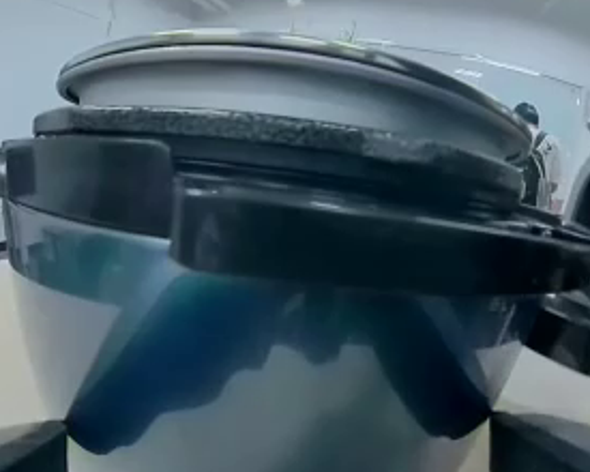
Query: Range to the spot at x=170, y=7?
1. 2.18 m
2. 3.43 m
3. 5.41 m
4. 1.38 m
Result: 2. 3.43 m
Query: What depth would a depth sensor at the camera report for the spot at x=569, y=129?
1. 1.67 m
2. 2.82 m
Result: 2. 2.82 m
Query: Could you tell me how far apart the spot at x=569, y=129 and the spot at x=479, y=24 really are?
1. 0.38 m
2. 2.94 m
3. 1.49 m
4. 0.75 m
Result: 3. 1.49 m
Query: depth check: the spot at x=496, y=39 vs the spot at x=39, y=93, which is farther
1. the spot at x=496, y=39
2. the spot at x=39, y=93
Result: 1. the spot at x=496, y=39
Query: Distance from camera to the spot at x=410, y=52: does it exceed 2 m?
1. Yes
2. No
Result: 1. Yes
